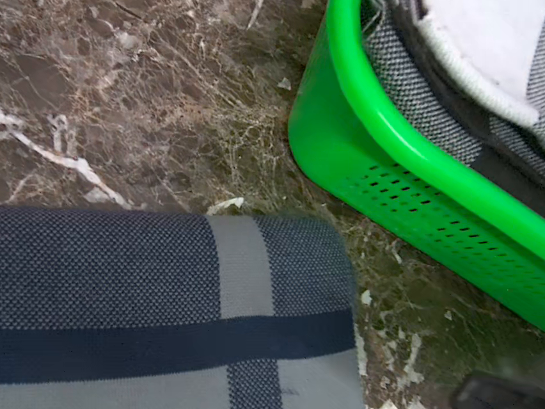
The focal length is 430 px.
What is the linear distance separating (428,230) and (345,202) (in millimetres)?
51

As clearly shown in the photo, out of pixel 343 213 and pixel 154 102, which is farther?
pixel 343 213

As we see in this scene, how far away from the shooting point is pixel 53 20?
24.2cm

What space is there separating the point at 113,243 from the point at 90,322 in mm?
40

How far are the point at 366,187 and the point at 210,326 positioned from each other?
12.0 centimetres

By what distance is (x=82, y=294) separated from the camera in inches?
7.81

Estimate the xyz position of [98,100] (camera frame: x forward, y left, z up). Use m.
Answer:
(0.241, 0.100, 0.056)

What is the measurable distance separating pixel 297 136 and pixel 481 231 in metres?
0.112

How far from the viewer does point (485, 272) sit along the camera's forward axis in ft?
1.033

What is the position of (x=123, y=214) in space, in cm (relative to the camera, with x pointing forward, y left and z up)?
(22.2, 8.1, -0.5)

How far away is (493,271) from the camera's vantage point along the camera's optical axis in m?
0.311

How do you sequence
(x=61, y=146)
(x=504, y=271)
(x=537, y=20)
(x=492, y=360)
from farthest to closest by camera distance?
(x=492, y=360), (x=504, y=271), (x=537, y=20), (x=61, y=146)

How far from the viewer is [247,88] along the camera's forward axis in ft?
0.989

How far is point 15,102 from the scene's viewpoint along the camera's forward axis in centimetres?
21.5

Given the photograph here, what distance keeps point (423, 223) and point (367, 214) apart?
0.110ft

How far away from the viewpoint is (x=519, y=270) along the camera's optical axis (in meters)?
0.295

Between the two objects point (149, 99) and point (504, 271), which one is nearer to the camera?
point (149, 99)

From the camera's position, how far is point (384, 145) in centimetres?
20.8

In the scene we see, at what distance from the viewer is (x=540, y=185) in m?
0.250

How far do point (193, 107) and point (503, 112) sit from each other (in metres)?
0.158

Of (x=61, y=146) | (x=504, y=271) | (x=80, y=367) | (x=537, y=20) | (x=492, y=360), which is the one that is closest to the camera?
(x=80, y=367)

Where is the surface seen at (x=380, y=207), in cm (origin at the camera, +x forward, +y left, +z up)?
(29.1, -6.3, -0.4)

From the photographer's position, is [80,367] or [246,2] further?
[246,2]
